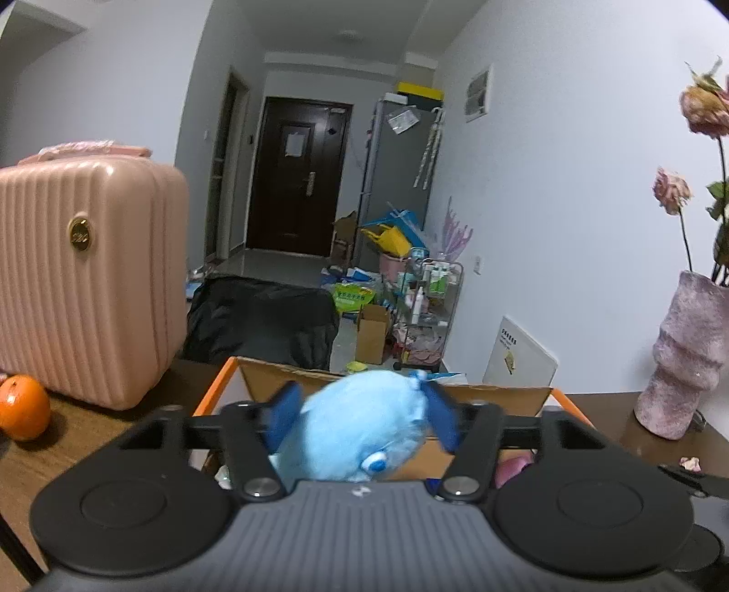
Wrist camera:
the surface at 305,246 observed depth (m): 4.57
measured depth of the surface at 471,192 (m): 1.85
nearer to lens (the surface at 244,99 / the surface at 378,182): surface at 378,182
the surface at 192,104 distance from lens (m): 2.05
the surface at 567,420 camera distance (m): 0.08
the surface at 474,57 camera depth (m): 1.82
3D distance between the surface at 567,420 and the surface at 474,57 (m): 2.57
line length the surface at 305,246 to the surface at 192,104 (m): 2.68
